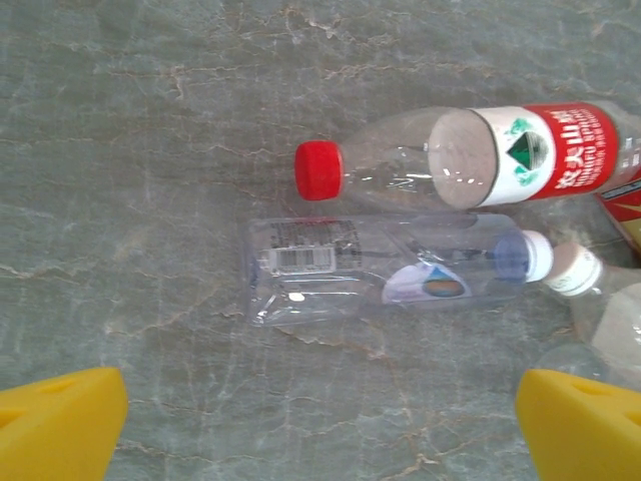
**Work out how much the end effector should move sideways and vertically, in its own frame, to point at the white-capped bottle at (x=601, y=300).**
right: 17.1 centimetres, down: 6.4 centimetres

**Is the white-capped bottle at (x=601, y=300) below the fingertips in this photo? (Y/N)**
N

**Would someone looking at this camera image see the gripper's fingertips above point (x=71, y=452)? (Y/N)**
Y

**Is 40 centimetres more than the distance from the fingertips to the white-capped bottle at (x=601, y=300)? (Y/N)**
Y

